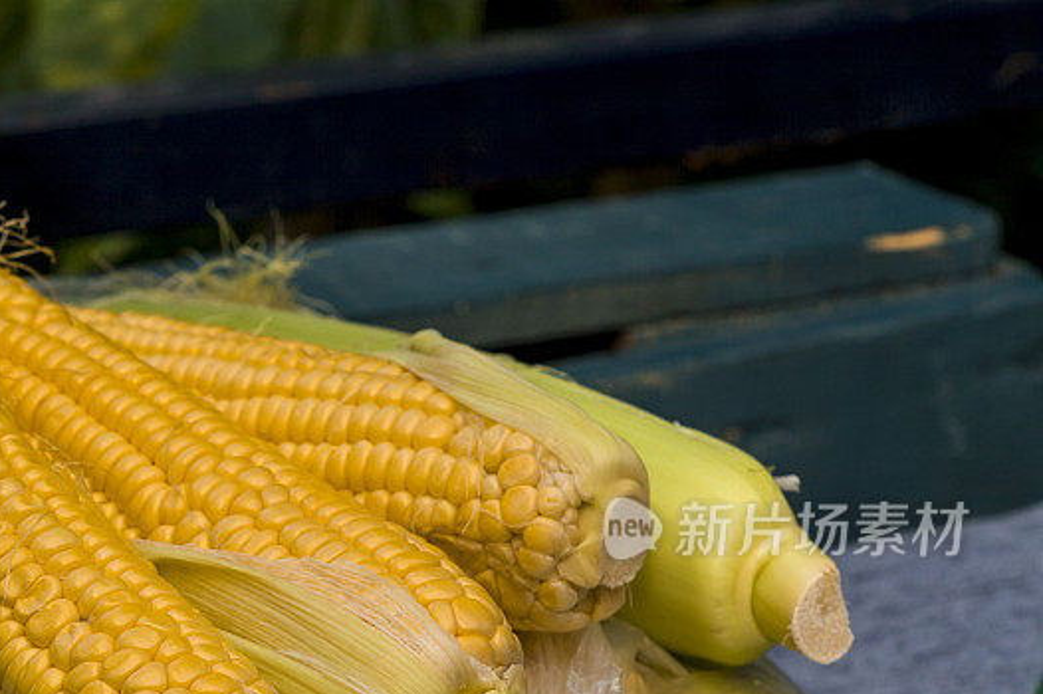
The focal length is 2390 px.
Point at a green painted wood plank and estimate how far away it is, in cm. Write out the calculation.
Location: (651, 254)
Opposite edges: (306, 290), (996, 225)
Apparent size = √((996 - 306)² + (290 - 225)²) = 693 px
Actual size ≈ 20.0 cm
Depth = focal length × actual size / apparent size = 2390 × 20.0 / 693 = 69.0 cm
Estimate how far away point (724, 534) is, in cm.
46.1
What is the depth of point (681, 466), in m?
0.470
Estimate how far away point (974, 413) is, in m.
0.687
